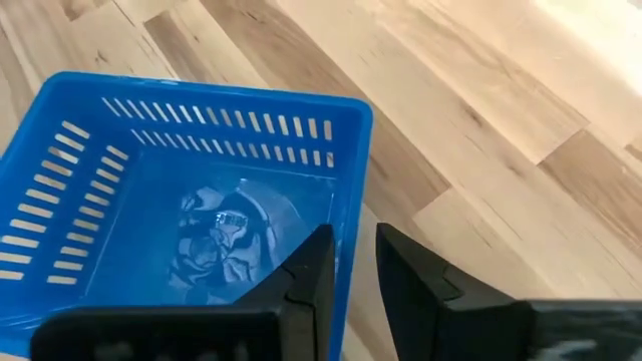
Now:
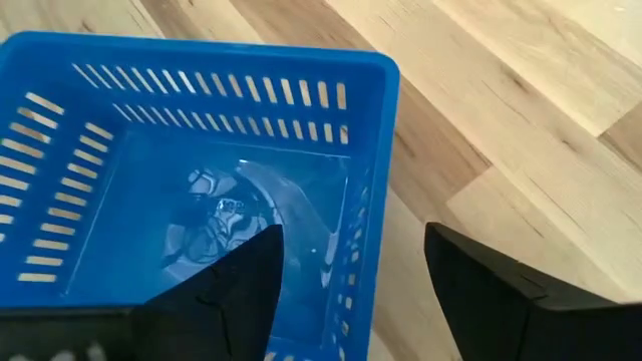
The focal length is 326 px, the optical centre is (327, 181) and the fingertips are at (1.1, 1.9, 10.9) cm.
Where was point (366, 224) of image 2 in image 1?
[344, 236]
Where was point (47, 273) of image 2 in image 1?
[70, 276]
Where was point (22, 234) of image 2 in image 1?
[52, 241]
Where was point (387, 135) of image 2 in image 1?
[362, 163]
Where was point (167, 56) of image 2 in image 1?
[183, 95]
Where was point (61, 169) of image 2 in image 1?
[86, 186]
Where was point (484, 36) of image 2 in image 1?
[447, 77]
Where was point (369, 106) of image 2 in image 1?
[350, 140]
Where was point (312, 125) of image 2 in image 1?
[303, 152]
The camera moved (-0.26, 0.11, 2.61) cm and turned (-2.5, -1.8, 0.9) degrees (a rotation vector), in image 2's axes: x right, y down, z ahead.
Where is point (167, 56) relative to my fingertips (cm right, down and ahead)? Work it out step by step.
Match in image 1: (183, 95)
Lens distortion: small
With the camera's turn undone = (183, 95) rotated by (2.5, 1.8, -0.9) degrees = (192, 83)
Disparity in y = 83 - 56 = 27 px
Pixels from centre = 83 - 181 = -98 px
Depth = (focal length * move down - pixels from centre * move ahead) / disparity = (326 * 0.11 - (-98) * 2.61) / 27 = (35.86 - (-255.78)) / 27 = 291.64 / 27 = 10.8 cm
Right of the camera = (x - centre x) * depth / focal length = (167 - 327) * 10.8 / 326 = -5.3 cm
Down from the camera = (y - centre y) * depth / focal length = (56 - 181) * 10.8 / 326 = -4.1 cm
From the fingertips = (right, down, depth) - fingertips = (-5.3, -4.1, 10.8) - (1.1, 1.9, 10.9) = (-6.4, -6.0, -0.1) cm
Would closing now pinch that exact spot? no
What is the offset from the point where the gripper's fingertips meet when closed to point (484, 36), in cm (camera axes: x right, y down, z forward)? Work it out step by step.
Match in image 1: (447, 77)
Lens distortion: small
With the camera's turn undone = (447, 77) rotated by (2.5, 1.8, -0.9) degrees = (459, 58)
Disparity in x = 459 - 484 = -25 px
Pixels from centre = 459 - 327 = 132 px
Depth = (focal length * move right - pixels from centre * move ahead) / disparity = (326 * (-0.26) - 132 * 2.61) / (-25) = (-84.76 - 344.52) / (-25) = -429.28 / (-25) = 17.2 cm
Right of the camera = (x - centre x) * depth / focal length = (484 - 327) * 17.2 / 326 = 8.3 cm
Down from the camera = (y - centre y) * depth / focal length = (36 - 181) * 17.2 / 326 = -7.7 cm
From the fingertips = (right, down, depth) - fingertips = (8.3, -7.7, 17.2) - (1.1, 1.9, 10.9) = (7.2, -9.6, 6.3) cm
Would closing now pinch that exact spot? no
